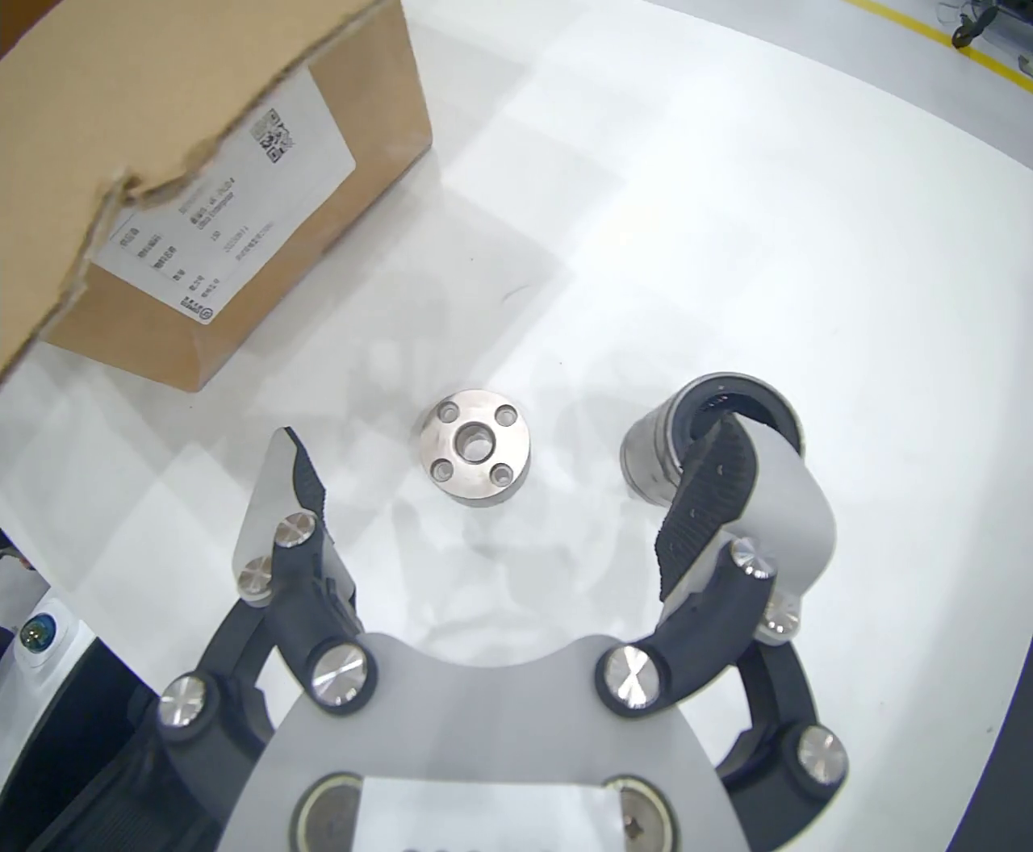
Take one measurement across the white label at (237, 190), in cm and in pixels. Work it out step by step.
Real span ≈ 12.5 cm
Edges: (143, 291), (323, 101)
Apparent span = sqrt((323 - 143)^2 + (291 - 101)^2) = 262 px
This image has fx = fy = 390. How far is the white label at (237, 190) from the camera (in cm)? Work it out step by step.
Distance = focal length * real span / apparent span = 390 * 12.5 / 262 = 18.6 cm
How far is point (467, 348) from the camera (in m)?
0.23
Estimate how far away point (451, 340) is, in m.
0.24
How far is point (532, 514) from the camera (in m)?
0.21
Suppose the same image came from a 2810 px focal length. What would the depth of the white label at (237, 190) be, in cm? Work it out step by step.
Distance = focal length * real span / apparent span = 2810 * 12.5 / 262 = 134.1 cm
